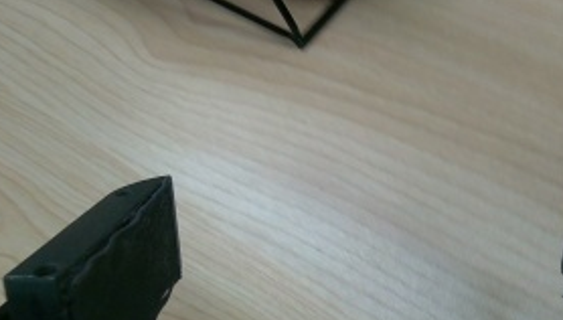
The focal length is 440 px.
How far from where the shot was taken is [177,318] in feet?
0.48

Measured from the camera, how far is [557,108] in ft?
0.49

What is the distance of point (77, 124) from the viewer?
198 mm

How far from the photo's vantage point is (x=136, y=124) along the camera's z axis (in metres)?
0.19

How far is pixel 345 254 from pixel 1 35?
8.19 inches

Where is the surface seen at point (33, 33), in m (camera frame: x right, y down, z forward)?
(-0.121, -0.063, 0.233)

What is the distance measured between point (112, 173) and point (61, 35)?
0.295ft

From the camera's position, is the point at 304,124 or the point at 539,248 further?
the point at 304,124

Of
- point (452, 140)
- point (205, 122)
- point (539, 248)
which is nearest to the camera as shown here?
point (539, 248)

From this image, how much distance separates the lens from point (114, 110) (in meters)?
0.20

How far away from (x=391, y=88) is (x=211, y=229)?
0.09m

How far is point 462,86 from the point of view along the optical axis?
16.4 cm

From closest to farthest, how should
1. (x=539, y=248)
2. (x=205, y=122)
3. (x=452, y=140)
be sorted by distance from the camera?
1. (x=539, y=248)
2. (x=452, y=140)
3. (x=205, y=122)

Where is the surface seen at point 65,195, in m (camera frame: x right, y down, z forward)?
(-0.083, 0.014, 0.182)

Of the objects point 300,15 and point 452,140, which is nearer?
point 452,140

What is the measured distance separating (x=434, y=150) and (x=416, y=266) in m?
0.04

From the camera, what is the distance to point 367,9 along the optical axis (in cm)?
19.4

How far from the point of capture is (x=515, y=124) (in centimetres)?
14.9

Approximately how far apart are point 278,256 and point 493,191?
0.08 m

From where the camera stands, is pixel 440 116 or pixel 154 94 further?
pixel 154 94

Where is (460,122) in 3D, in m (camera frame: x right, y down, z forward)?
(0.065, -0.014, 0.154)

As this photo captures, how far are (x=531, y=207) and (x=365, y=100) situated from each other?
0.07m

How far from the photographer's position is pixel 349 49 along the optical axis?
18.6 centimetres
